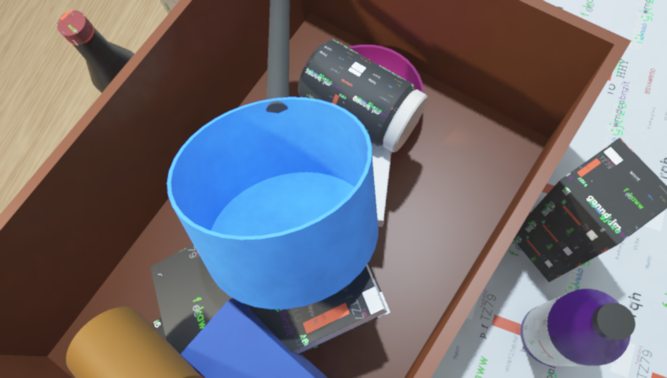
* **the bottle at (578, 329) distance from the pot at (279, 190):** 306 mm
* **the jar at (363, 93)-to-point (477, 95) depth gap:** 167 mm
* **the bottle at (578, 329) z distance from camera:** 483 mm
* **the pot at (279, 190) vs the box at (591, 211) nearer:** the box
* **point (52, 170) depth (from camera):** 519 mm
